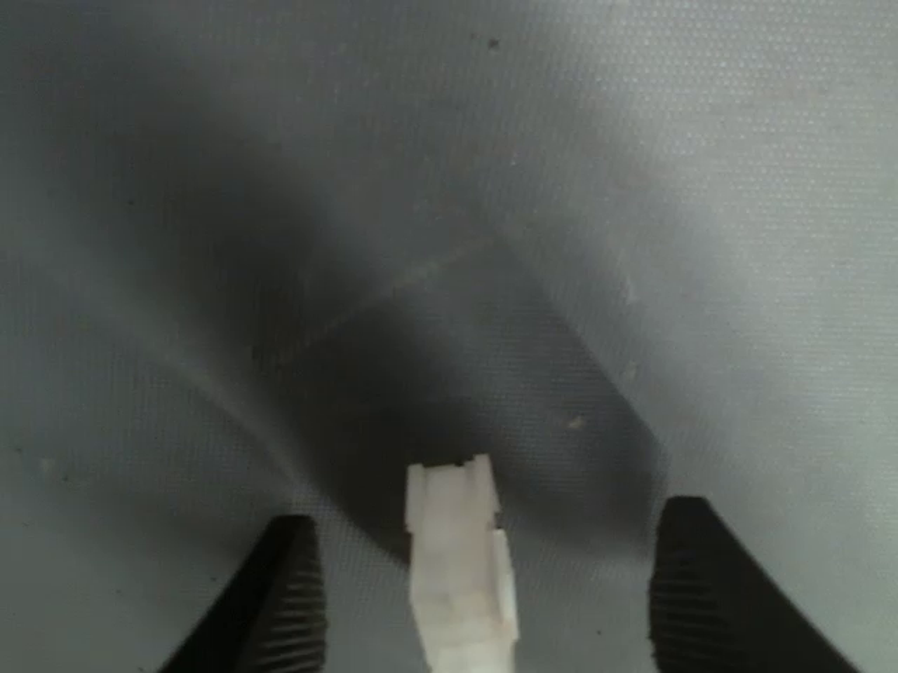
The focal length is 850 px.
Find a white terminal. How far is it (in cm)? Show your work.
Position in the image: (460, 568)
Edge pixels: (409, 570), (511, 562)
Span in the image = sqrt((511 - 409)^2 + (570 - 562)^2) = 102 px
Actual span: about 1.3 cm
Depth = focal length * actual span / span in the image = 850 * 1.3 / 102 = 10.8 cm
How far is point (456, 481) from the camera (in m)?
0.114
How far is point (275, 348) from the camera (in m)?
0.113
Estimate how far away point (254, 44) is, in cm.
9.5
